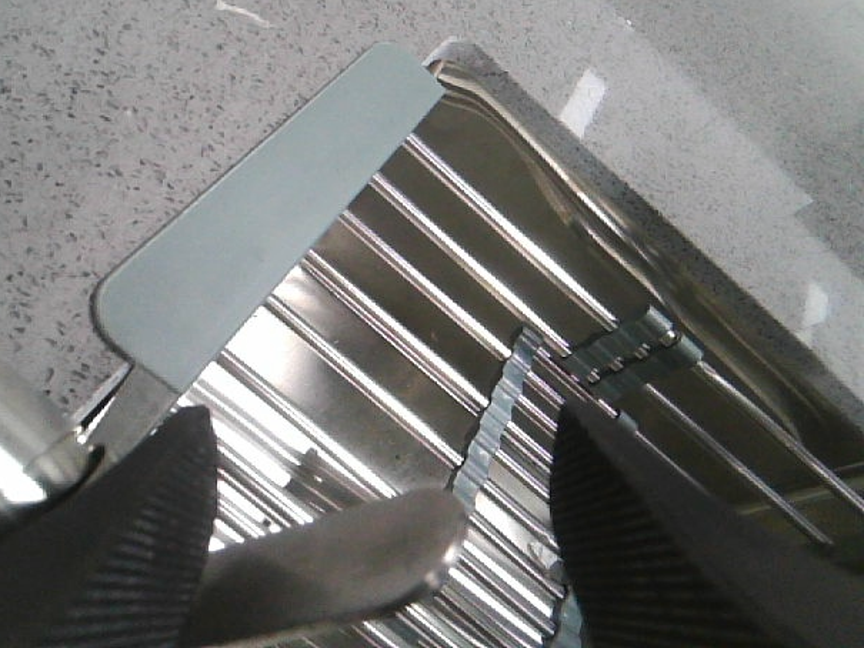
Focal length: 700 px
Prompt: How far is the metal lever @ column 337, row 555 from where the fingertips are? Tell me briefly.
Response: The metal lever @ column 337, row 555 is located 2.6cm from the end effector's fingertips.

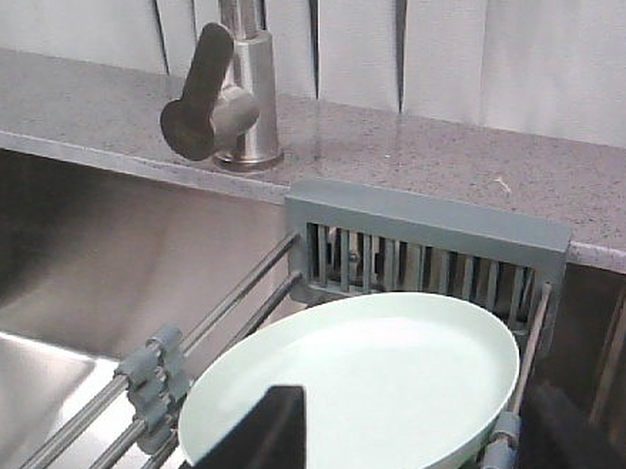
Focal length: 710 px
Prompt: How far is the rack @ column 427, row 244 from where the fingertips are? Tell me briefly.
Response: The rack @ column 427, row 244 is located 34.3cm from the end effector's fingertips.

